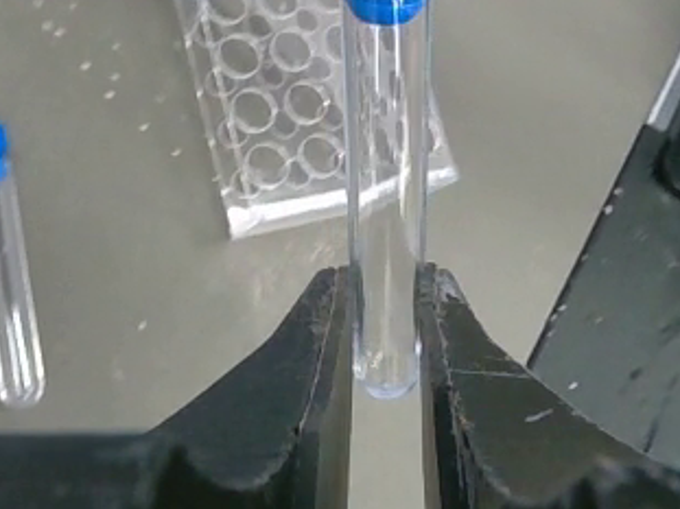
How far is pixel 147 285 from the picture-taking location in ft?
0.953

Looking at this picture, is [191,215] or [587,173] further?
[587,173]

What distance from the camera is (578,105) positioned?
1.194 feet

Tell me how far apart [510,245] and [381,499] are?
110 millimetres

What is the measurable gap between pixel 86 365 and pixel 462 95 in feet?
0.581

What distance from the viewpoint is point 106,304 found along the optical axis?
0.285 m

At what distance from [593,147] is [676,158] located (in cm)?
3.9

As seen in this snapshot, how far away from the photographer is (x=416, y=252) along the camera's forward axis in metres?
0.142

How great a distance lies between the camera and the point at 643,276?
360 millimetres

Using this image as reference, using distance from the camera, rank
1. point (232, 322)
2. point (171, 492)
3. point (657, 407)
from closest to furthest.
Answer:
point (171, 492)
point (232, 322)
point (657, 407)

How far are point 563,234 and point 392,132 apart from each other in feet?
0.781

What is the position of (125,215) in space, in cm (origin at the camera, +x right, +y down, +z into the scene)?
(-7.2, -1.4, 29.1)

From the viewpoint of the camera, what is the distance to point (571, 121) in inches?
14.24

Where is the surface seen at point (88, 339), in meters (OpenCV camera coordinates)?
(-0.081, 0.027, 0.281)

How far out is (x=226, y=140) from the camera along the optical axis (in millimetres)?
298

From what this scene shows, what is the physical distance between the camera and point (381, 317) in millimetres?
146

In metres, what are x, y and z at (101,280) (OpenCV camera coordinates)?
(-0.078, 0.008, 0.286)

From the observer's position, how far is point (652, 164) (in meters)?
0.372

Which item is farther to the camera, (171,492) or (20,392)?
(20,392)

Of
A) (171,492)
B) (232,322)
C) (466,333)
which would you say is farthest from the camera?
(232,322)

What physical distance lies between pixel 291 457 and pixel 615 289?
30.7 centimetres

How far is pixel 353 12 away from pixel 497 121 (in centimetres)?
24.3

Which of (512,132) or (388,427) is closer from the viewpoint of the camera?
(388,427)
